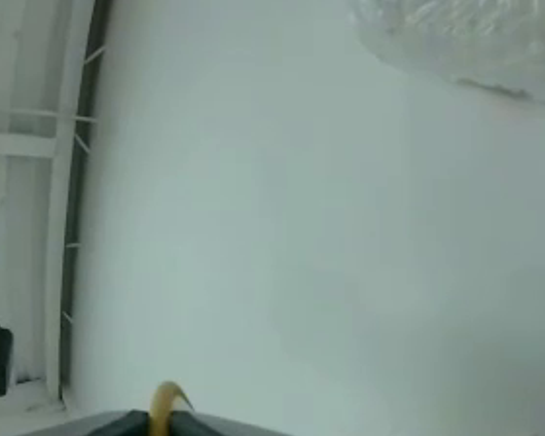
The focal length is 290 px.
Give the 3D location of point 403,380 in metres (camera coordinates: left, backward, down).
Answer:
(-0.267, -0.524, 0.289)

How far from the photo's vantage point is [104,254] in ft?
3.949

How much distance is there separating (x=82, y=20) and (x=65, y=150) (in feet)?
2.151

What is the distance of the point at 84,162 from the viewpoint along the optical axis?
52.94 inches

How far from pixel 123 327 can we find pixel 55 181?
84.8 centimetres

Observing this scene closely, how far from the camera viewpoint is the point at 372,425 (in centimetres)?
53.9

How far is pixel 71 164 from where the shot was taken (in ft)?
4.206

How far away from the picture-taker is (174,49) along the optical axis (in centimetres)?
92.5

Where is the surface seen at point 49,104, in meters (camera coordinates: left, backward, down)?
(1.038, -1.147, -0.625)

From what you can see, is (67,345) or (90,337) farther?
(67,345)

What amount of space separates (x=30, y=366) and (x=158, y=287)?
1.630m

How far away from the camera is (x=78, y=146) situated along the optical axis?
1.307m

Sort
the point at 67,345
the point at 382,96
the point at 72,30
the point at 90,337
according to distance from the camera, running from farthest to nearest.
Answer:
1. the point at 67,345
2. the point at 90,337
3. the point at 72,30
4. the point at 382,96

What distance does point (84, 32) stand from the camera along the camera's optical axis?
111.2 cm

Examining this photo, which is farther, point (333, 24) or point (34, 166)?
point (34, 166)

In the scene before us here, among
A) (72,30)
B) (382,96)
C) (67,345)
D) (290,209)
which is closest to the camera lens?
(382,96)

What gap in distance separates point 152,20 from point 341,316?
3.928 ft

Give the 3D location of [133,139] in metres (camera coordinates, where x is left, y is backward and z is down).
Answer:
(0.523, -1.061, -0.329)

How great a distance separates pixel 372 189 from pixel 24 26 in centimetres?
160.0

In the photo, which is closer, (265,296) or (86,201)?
(265,296)

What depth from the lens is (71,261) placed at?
1442mm

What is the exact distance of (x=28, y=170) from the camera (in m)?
1.181

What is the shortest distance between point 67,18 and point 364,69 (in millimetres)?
1410
